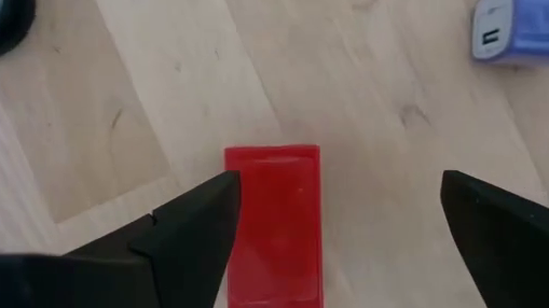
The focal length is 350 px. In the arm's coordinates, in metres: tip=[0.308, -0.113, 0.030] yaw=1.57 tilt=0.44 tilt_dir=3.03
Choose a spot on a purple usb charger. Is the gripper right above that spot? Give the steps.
Purple usb charger: at (539, 23)
Spot straight below the gripper: (328, 178)
Error right in the picture ≈ 0.070 m
Error up in the picture ≈ 0.054 m
Picture right, in the arm's axes = (cos(yaw), sin(yaw)) = (cos(1.57), sin(1.57)) = (0.001, 1.000)
Picture up, in the arm's axes = (-sin(yaw), cos(yaw)) = (-1.000, 0.001)
Move = error right * picture right + error up * picture up = 0.070 * (0.001, 1.000) + 0.054 * (-1.000, 0.001) = (-0.054, 0.070) m
New position = tip + move = (0.308, -0.113) + (-0.054, 0.070) = (0.254, -0.043) m
Distance to move = sqrt((-0.054)^2 + 0.070^2) = 0.088 m
Lined up (within 0.02 m)? 0.088 >= 0.02, so no
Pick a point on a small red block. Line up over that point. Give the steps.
Small red block: at (274, 227)
Spot straight below the gripper: (328, 178)
Error right in the picture ≈ -0.020 m
Error up in the picture ≈ -0.016 m
Picture right, in the arm's axes = (cos(yaw), sin(yaw)) = (cos(1.57), sin(1.57)) = (0.001, 1.000)
Picture up, in the arm's axes = (-sin(yaw), cos(yaw)) = (-1.000, 0.001)
Move = error right * picture right + error up * picture up = -0.020 * (0.001, 1.000) + (-0.016) * (-1.000, 0.001) = (0.016, -0.020) m
New position = tip + move = (0.308, -0.113) + (0.016, -0.020) = (0.324, -0.133) m
Distance to move = sqrt(0.016^2 + (-0.020)^2) = 0.026 m
Already lined up (within 0.02 m)? 0.026 >= 0.02, so no
